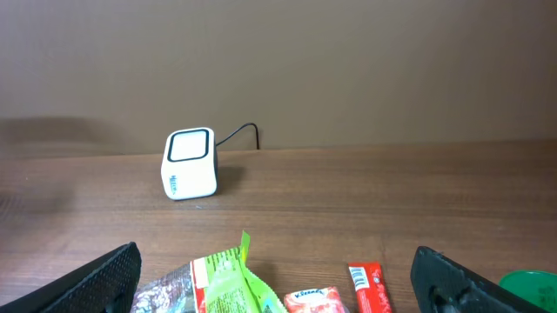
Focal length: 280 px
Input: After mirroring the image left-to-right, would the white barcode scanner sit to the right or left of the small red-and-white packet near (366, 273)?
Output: Right.
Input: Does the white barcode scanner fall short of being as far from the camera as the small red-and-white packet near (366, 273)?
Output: No.
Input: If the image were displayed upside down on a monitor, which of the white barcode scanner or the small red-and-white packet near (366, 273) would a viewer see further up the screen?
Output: The small red-and-white packet.
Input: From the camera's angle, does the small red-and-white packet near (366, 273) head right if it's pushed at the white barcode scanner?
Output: No.
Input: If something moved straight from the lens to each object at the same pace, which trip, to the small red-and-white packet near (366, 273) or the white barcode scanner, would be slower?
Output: The white barcode scanner.
